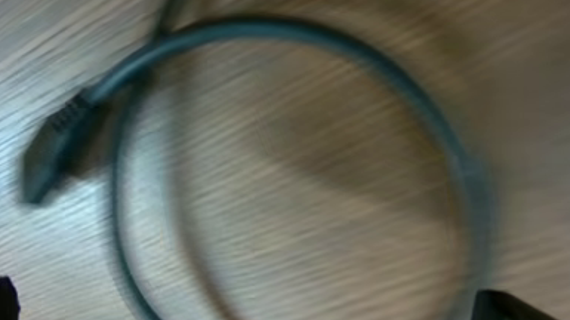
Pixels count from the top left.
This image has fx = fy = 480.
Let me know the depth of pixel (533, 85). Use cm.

12.3 cm.

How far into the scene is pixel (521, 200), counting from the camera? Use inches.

5.2 in.

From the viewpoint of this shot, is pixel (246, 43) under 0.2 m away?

Yes.

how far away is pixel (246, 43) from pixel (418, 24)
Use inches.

1.8 in.

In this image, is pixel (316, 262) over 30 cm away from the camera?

No.

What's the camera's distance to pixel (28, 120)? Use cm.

15.6 cm.

